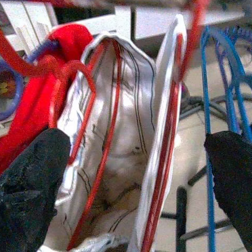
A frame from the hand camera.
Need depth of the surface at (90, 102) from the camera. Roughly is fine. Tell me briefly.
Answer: The distance from the camera to the surface at (90, 102) is 0.20 meters.
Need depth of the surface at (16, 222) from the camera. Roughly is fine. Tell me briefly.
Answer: The distance from the camera to the surface at (16, 222) is 0.06 meters.
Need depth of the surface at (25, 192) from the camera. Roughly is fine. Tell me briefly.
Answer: The distance from the camera to the surface at (25, 192) is 0.07 meters.
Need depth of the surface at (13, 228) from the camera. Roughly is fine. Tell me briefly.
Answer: The distance from the camera to the surface at (13, 228) is 0.06 meters.
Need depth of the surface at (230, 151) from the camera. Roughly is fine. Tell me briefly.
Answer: The distance from the camera to the surface at (230, 151) is 0.08 meters.
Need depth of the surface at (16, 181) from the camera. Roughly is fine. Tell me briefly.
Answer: The distance from the camera to the surface at (16, 181) is 0.07 meters.
